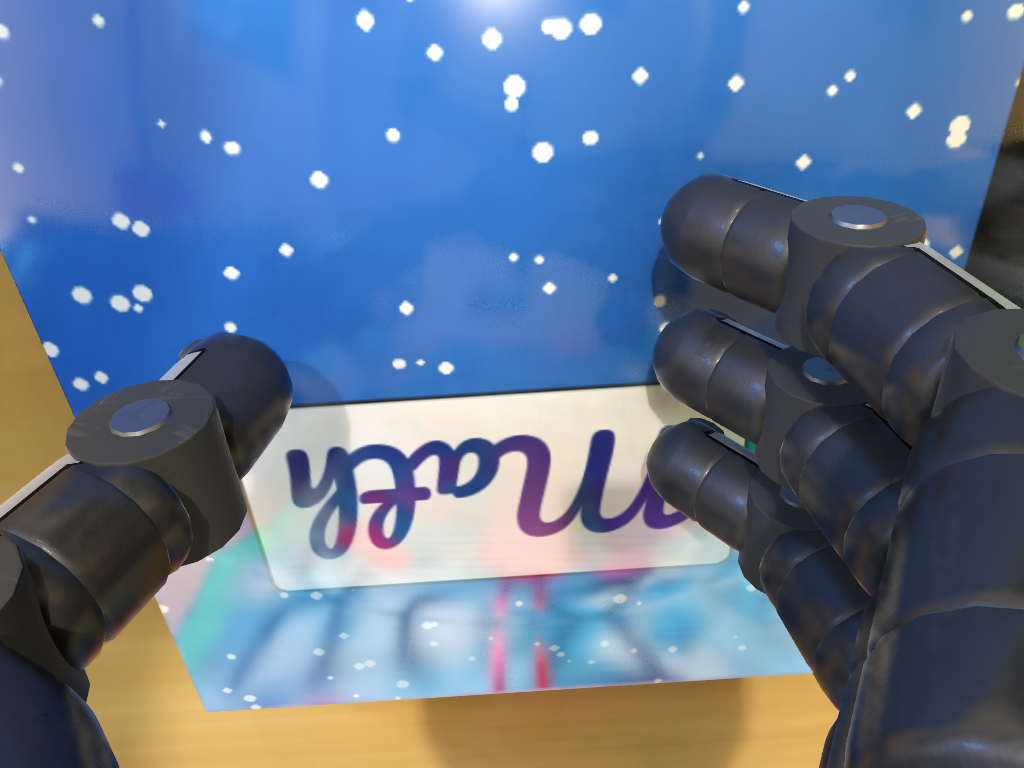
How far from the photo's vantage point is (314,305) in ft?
0.489

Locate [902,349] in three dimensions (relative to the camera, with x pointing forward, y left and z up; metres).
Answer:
(0.083, -0.040, 0.004)

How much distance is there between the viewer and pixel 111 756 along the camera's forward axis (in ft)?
0.256

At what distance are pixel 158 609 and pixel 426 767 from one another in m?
0.106

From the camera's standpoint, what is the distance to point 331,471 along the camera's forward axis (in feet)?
0.562

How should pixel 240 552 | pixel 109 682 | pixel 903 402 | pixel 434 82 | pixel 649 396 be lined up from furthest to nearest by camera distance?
pixel 109 682
pixel 240 552
pixel 649 396
pixel 434 82
pixel 903 402

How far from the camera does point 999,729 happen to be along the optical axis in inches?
1.71

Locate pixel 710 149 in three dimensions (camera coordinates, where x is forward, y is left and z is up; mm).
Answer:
(135, -33, 39)

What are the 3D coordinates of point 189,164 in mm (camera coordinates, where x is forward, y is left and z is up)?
(133, 53, 36)

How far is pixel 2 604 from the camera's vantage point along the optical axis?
0.271ft

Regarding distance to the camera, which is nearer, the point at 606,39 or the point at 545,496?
the point at 606,39

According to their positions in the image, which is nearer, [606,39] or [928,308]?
[928,308]

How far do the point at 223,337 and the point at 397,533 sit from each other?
0.071 m

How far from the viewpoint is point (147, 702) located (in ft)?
0.795

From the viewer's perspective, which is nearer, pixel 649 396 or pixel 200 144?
pixel 200 144

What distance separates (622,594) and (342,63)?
13.4 centimetres

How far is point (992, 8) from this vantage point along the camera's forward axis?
0.124 meters

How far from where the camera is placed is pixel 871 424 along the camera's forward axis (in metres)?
0.103

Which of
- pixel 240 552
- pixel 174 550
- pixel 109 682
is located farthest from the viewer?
pixel 109 682

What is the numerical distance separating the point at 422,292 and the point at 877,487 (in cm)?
8.5

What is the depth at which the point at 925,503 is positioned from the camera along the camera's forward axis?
6.3 cm

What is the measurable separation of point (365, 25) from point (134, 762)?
244 millimetres

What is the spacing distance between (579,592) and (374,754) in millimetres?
114
